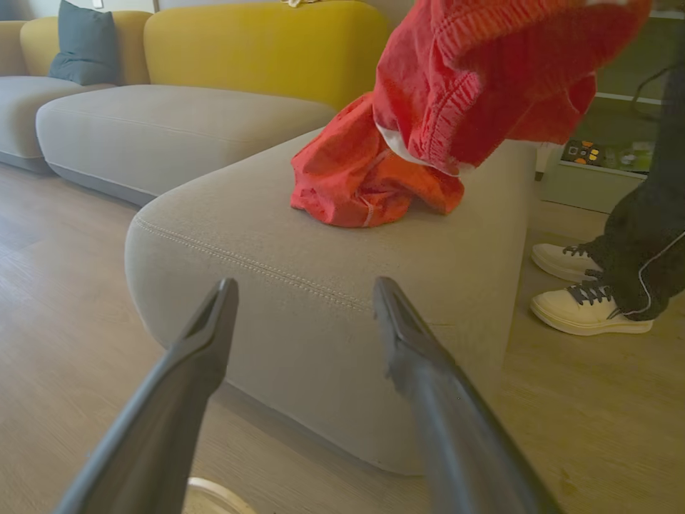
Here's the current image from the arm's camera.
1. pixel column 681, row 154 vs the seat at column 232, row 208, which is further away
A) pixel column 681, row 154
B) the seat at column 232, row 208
A)
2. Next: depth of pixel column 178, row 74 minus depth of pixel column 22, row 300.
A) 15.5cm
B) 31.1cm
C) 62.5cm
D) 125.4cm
C)
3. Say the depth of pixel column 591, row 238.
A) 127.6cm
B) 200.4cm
A)
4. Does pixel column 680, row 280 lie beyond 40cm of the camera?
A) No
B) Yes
B)
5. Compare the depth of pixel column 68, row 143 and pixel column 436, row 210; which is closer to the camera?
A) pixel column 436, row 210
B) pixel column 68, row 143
A)
